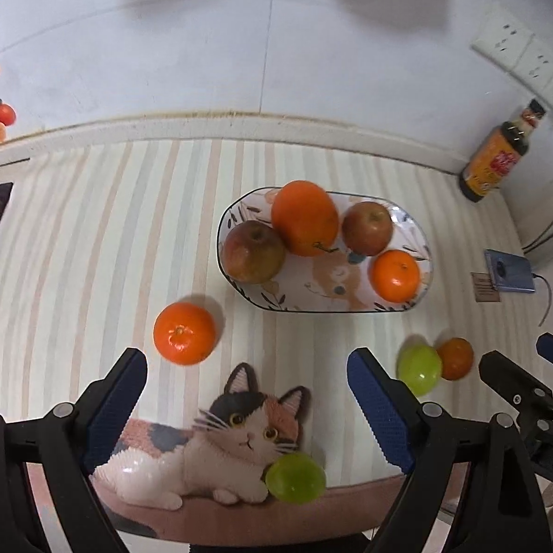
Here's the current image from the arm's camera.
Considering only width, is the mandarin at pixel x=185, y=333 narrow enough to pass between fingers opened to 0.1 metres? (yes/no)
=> Yes
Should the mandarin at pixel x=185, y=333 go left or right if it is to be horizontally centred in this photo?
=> Right
